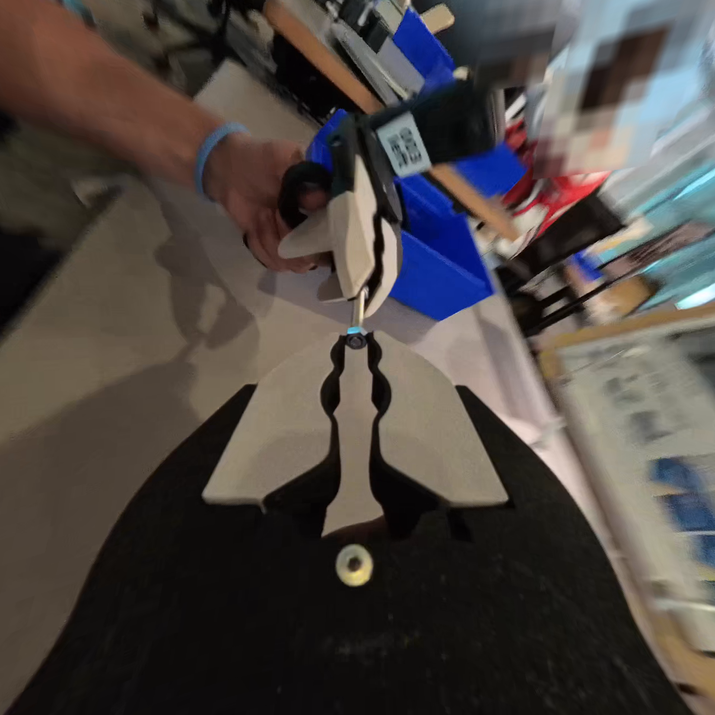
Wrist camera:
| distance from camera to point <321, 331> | 34.2 centimeters |
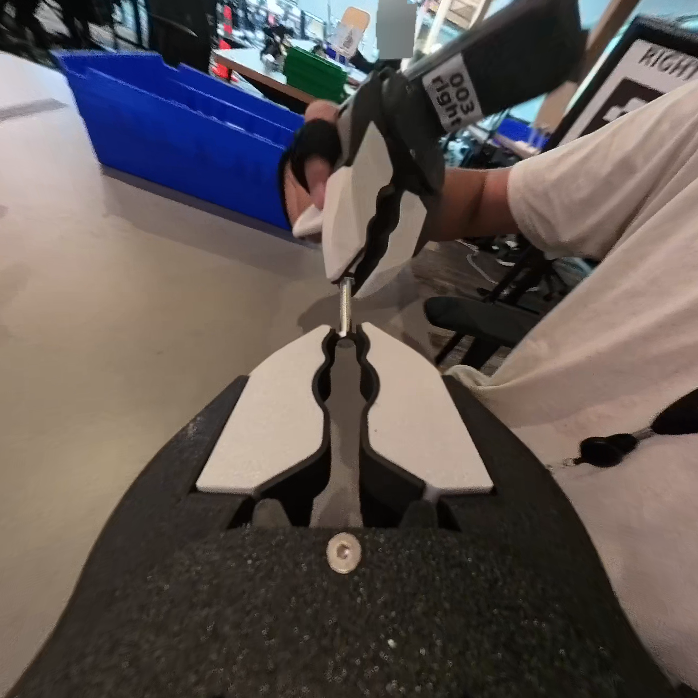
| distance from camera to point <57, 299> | 23.5 centimeters |
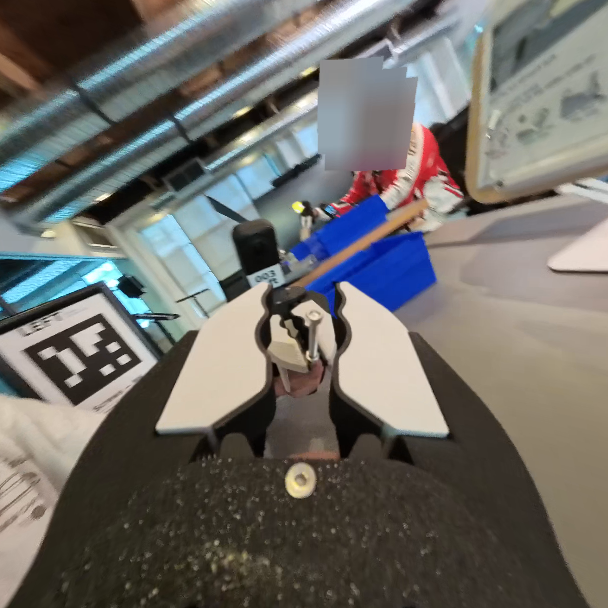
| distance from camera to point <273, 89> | 317.2 centimeters |
